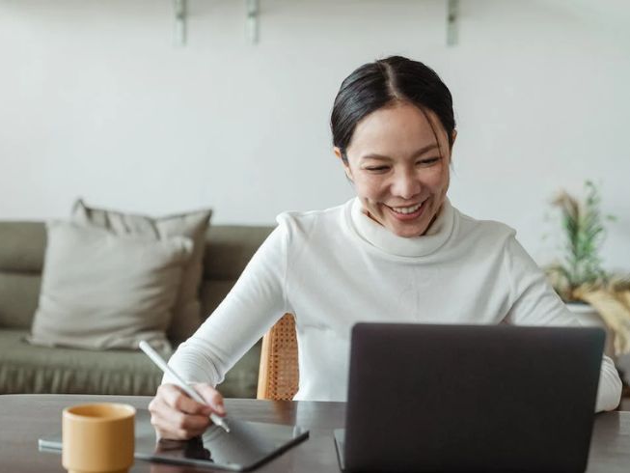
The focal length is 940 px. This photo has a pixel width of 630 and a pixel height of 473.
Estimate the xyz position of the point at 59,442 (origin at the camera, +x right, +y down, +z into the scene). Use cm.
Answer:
(-31, 25, 114)

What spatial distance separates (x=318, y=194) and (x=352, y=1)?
706 millimetres

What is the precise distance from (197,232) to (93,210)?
37 cm

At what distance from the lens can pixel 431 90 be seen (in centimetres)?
148

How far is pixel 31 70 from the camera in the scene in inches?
138

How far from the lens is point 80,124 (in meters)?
3.50

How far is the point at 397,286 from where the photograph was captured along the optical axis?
5.02 feet

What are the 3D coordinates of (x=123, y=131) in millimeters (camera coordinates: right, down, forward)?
(-711, -390, 3498)

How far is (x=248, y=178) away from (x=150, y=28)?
656 millimetres

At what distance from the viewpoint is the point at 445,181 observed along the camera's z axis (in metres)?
1.48

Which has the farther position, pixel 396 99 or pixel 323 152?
pixel 323 152

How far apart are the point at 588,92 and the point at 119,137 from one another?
172 cm

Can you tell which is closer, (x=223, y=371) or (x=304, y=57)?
(x=223, y=371)

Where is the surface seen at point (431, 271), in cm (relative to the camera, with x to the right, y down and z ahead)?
(19, 6, 154)

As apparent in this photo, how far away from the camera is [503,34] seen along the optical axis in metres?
3.37

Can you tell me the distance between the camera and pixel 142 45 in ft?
11.4

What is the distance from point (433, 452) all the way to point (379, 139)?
589 millimetres

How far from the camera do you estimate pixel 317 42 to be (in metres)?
3.42

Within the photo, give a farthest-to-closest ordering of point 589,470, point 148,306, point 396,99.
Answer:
point 148,306, point 396,99, point 589,470

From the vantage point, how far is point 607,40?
11.0ft

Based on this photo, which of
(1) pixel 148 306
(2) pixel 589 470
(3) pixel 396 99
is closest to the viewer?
(2) pixel 589 470

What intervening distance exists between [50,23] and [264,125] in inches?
34.6
